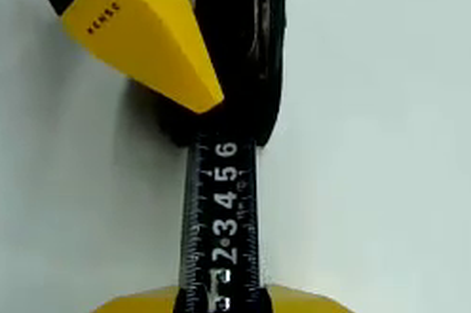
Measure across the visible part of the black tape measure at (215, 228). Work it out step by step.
Actual size ~ 2.2 cm
Opposite edges: (185, 228), (257, 228)
Size in pixels = 257 - 185 = 72 px
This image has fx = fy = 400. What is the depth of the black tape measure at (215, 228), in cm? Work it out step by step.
Distance from the camera = focal length * actual size / size in pixels = 400 * 2.2 / 72 = 12.2 cm
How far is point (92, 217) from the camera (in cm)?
14.7
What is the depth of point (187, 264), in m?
0.114
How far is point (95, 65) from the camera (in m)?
0.192
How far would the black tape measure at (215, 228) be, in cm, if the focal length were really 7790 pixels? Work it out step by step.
Distance from the camera = focal length * actual size / size in pixels = 7790 * 2.2 / 72 = 238.0 cm
